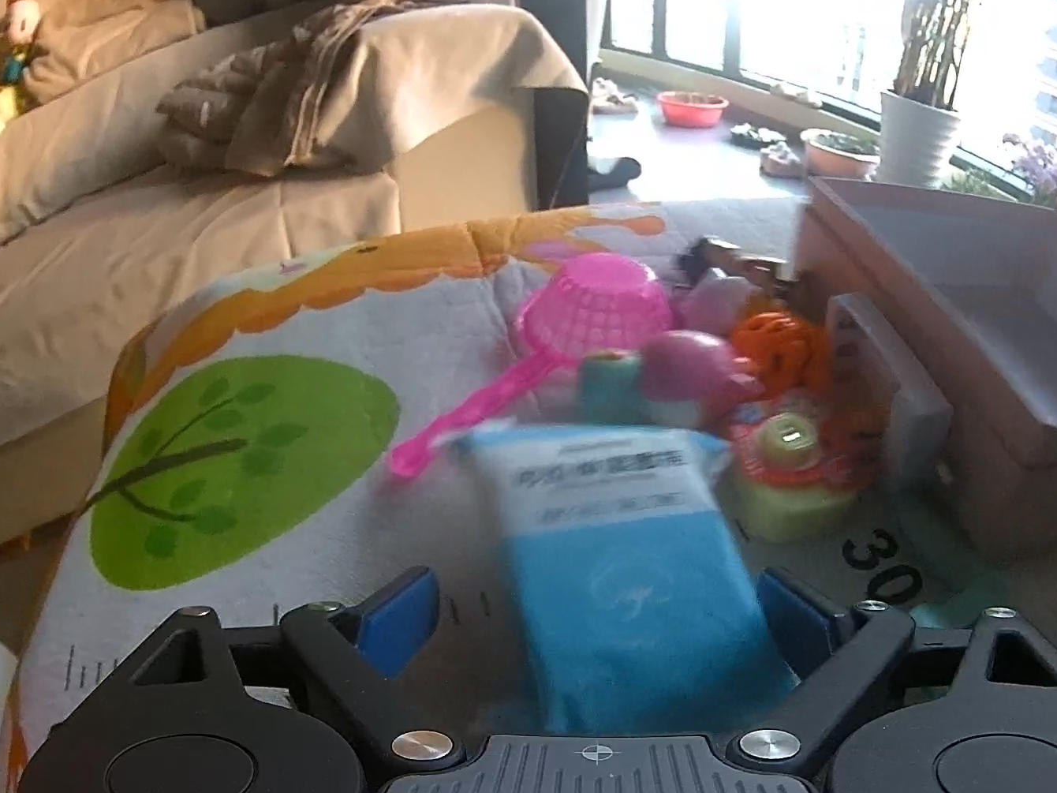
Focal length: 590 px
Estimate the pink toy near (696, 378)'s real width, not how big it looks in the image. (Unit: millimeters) 40 mm.
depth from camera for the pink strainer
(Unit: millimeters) 261 mm.
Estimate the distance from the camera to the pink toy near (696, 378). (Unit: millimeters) 213 mm.
